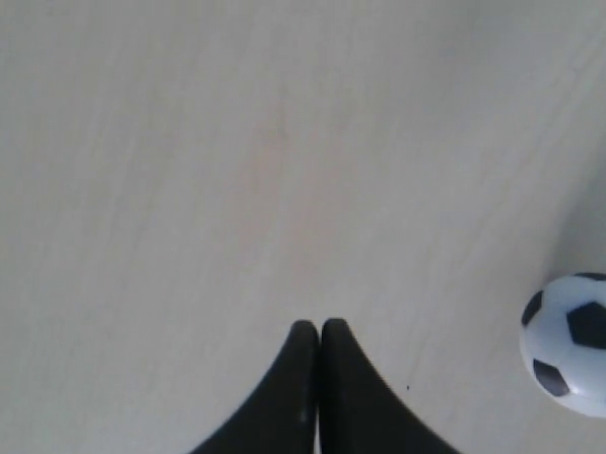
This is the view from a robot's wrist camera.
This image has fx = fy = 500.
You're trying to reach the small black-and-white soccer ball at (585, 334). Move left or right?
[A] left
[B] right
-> B
